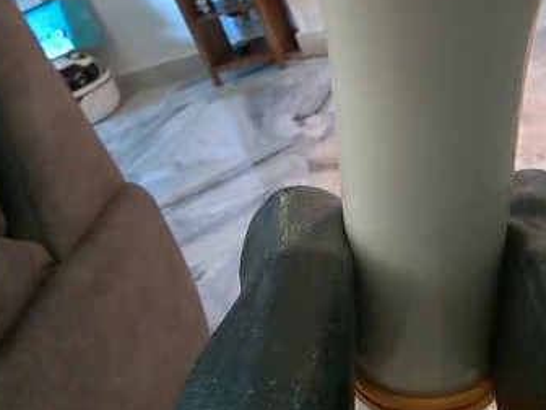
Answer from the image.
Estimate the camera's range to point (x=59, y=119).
952 mm.
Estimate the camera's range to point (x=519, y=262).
73 mm.
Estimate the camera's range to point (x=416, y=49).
62 mm.
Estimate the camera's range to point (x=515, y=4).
62 mm.
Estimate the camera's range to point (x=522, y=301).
70 mm.
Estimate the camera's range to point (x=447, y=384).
87 mm.
